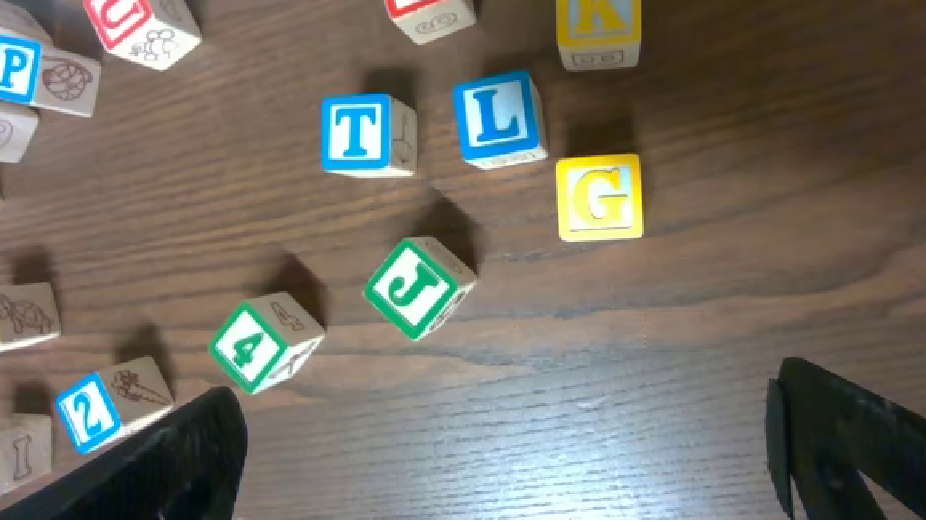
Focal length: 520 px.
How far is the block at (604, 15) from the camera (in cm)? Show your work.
Real size ≈ 2.9 cm
Opposite edges: (558, 17), (641, 14)
Size in pixels = √((641 − 558)² + (17 − 14)²) = 83 px
Distance from the camera = focal length × real size ÷ size in pixels = 520 × 2.9 ÷ 83 = 18.2 cm
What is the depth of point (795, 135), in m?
0.20
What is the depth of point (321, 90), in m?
0.24
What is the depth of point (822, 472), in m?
0.08
